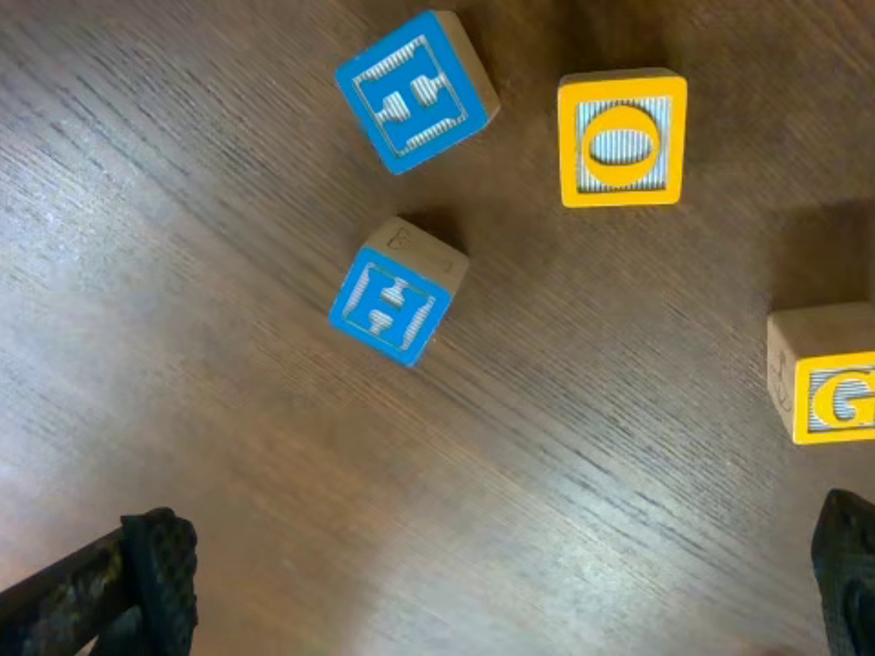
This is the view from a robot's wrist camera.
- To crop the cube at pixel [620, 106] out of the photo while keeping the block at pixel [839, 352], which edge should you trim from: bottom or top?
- Top.
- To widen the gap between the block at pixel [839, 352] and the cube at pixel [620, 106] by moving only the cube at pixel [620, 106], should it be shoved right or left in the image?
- Left.
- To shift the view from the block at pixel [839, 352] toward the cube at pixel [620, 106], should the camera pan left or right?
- Left.
